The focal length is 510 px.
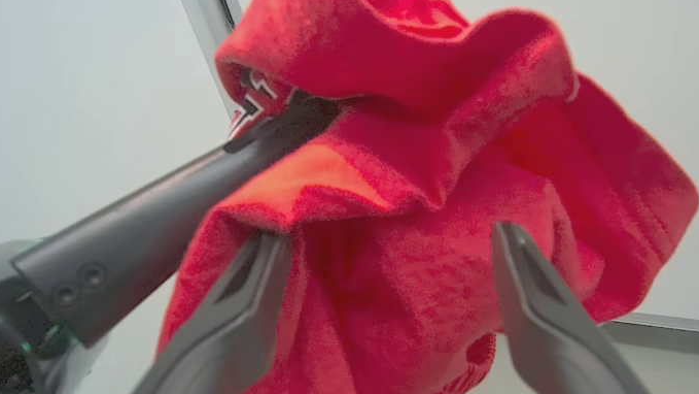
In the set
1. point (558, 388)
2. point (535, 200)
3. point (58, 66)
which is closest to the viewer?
point (558, 388)

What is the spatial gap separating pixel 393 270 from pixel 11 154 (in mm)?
702

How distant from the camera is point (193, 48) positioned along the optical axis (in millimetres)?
663

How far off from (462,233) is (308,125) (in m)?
0.05

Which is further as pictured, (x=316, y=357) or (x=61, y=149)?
(x=61, y=149)

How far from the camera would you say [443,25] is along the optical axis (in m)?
0.12

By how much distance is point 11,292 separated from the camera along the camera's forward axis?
111 millimetres

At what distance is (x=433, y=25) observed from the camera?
117 millimetres

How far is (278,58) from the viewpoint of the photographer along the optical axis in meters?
0.12

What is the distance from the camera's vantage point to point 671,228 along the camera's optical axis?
145mm

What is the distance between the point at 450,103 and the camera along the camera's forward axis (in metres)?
0.12

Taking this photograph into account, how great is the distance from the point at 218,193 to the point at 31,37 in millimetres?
627

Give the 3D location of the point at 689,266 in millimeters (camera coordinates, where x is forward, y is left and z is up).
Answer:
(601, -419, -86)

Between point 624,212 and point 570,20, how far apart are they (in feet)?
1.55

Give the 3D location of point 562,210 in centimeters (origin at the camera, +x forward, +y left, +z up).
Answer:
(14.0, -6.0, -0.4)

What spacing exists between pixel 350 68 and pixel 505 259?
52 mm

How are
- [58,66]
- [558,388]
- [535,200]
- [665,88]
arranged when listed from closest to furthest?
[558,388] < [535,200] < [665,88] < [58,66]

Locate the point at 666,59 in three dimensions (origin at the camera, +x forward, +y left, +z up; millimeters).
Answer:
(510, -332, 144)

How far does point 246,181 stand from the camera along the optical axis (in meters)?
0.13

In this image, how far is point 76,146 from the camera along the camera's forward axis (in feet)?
2.19

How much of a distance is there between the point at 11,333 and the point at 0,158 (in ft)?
2.21

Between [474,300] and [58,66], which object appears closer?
[474,300]
